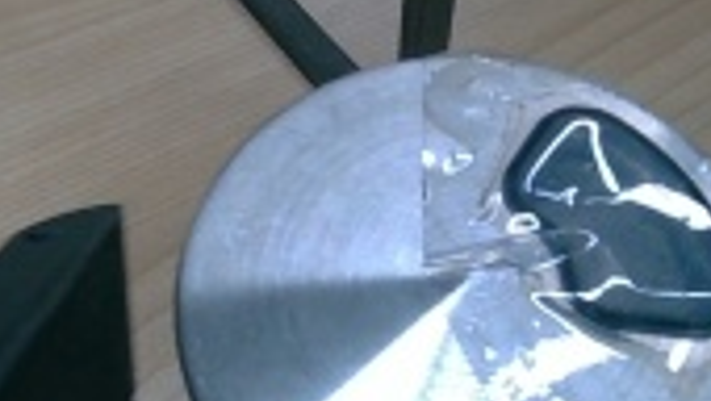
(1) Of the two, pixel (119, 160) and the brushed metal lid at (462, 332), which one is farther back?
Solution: Pixel (119, 160) is the farther one.
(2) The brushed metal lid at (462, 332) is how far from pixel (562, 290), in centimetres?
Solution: 1.0 cm or so.
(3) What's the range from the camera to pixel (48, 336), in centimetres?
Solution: About 8.2 cm.
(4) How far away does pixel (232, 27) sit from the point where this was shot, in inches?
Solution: It's 15.6 in away.
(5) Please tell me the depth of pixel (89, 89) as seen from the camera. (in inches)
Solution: That's 14.6 in.
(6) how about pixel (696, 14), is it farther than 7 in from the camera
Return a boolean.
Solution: true
